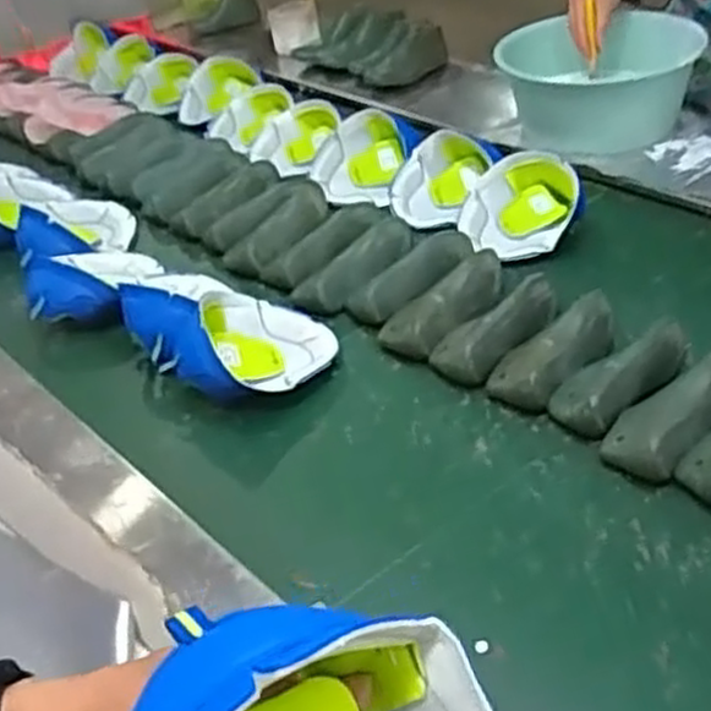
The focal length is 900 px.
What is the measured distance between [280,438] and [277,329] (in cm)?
17.4

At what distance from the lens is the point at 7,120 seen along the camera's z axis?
187.8cm

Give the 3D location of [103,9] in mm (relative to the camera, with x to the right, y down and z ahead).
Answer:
(-603, -839, 2355)

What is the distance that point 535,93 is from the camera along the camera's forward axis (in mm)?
1438

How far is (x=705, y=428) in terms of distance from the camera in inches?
32.21

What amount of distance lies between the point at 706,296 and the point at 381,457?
0.484 meters

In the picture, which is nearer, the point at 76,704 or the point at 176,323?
the point at 76,704

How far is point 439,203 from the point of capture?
1.324 meters

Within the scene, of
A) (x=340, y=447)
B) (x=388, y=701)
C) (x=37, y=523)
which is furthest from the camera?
(x=340, y=447)

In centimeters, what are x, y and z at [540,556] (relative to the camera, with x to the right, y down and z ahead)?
(16.0, 17.3, 74.7)

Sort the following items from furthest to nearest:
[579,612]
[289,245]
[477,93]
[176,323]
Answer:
[477,93], [289,245], [176,323], [579,612]

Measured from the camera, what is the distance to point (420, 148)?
1.327m

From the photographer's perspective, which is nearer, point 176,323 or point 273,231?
point 176,323

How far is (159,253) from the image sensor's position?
4.560 feet

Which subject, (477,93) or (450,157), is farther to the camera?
(477,93)

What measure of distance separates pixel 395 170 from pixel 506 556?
0.776 meters

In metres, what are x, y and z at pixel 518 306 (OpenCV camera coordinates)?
(0.185, -0.053, 0.998)

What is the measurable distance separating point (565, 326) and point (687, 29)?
79.6cm

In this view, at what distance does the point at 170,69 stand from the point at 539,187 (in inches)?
38.49

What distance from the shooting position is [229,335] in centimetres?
103.3

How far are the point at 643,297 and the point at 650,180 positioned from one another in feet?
0.964

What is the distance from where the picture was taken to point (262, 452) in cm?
93.4

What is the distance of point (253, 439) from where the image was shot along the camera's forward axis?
3.157 feet
